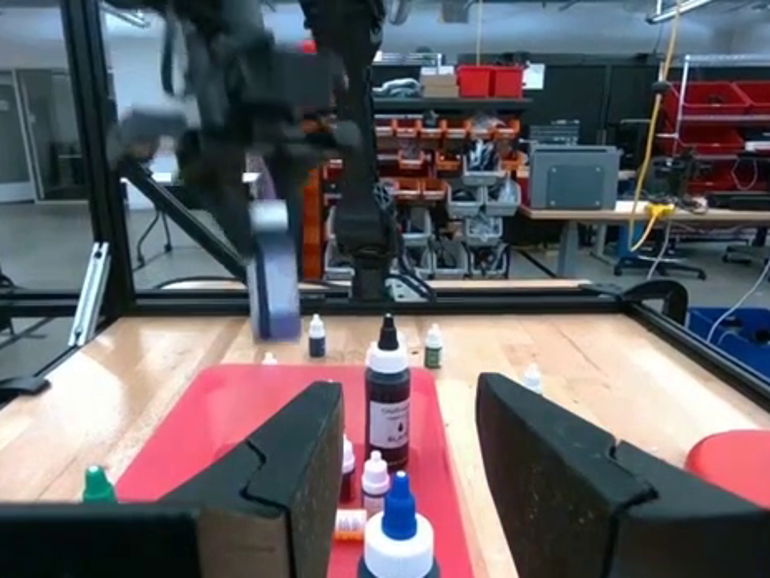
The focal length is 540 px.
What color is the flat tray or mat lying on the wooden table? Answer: Red
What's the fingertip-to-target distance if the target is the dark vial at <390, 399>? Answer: 241 millimetres
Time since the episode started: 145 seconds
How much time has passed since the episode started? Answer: 145 seconds
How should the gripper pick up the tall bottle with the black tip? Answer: Grip it gently around the middle of its body and keep it upright so it doesn't spill.
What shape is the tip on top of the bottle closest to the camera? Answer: A tapered cone
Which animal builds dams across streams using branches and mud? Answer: The beaver
